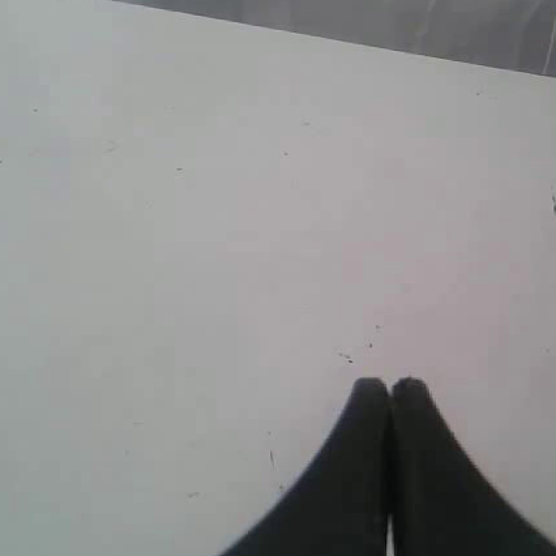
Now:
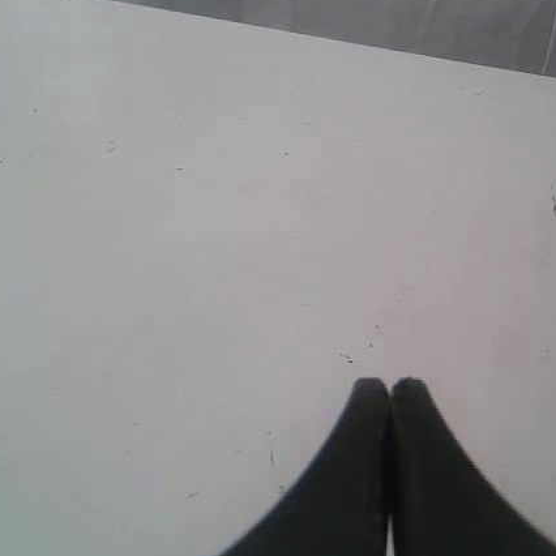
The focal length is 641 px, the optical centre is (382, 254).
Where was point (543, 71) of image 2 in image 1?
[544, 71]
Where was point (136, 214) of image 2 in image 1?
[135, 214]
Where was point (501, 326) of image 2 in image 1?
[501, 327]
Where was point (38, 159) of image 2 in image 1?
[38, 159]
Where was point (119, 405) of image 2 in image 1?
[117, 404]
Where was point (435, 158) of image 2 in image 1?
[435, 158]
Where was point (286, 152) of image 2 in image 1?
[286, 151]
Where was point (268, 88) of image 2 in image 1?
[268, 88]
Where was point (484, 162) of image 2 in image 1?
[485, 162]
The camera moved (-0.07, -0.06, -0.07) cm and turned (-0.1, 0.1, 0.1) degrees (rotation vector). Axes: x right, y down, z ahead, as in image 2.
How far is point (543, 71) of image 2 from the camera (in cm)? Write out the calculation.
Same point in image 1: (544, 71)
Lens distortion: small
With the camera's turn undone = (544, 71) rotated by (0.1, -0.1, -0.1) degrees = (543, 70)
Parallax in y = 70 - 71 = -1 px, too small to triangulate
Depth ~ 76.1 cm
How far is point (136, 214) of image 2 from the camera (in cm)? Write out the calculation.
Same point in image 1: (135, 214)
Lens distortion: small
With the camera's turn undone = (135, 214) rotated by (0.1, -0.1, -0.1) degrees = (134, 213)
Parallax in x = 134 - 136 = -2 px, too small to triangulate
Depth ~ 39.9 cm
